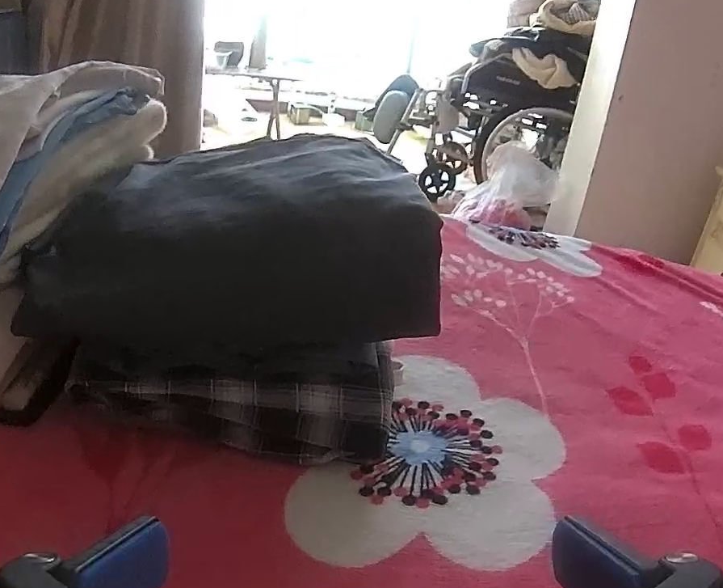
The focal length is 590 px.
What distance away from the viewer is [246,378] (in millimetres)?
415

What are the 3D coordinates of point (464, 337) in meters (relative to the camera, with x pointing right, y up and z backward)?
(0.102, -0.043, -0.609)

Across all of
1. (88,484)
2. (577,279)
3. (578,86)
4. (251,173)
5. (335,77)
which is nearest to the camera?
(88,484)

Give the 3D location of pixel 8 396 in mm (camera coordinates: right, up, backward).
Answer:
(-264, -70, -402)

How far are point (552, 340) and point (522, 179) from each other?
1.598 m

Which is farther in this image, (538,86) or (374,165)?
(538,86)

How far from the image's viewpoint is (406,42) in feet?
9.708

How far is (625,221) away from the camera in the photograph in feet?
6.182

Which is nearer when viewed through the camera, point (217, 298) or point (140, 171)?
point (217, 298)

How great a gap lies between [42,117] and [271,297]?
8.41 inches

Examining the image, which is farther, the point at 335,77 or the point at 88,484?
the point at 335,77

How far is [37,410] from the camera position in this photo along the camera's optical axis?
0.417 m

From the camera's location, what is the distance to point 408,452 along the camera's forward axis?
0.451m

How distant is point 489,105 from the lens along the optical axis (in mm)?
2425

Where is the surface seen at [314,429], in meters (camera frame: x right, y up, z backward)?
(-0.032, -0.092, -0.414)

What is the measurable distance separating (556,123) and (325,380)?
2.111 meters

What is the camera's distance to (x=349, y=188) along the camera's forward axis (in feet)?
1.391

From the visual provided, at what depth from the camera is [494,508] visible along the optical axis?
1.346 feet

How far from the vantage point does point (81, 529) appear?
0.335m

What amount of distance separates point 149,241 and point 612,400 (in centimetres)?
43.9

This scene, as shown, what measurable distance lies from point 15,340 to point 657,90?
1.881m

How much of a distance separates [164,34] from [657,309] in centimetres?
132.1

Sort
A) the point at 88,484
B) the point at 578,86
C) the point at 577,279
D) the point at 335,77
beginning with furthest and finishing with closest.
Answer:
the point at 335,77, the point at 578,86, the point at 577,279, the point at 88,484
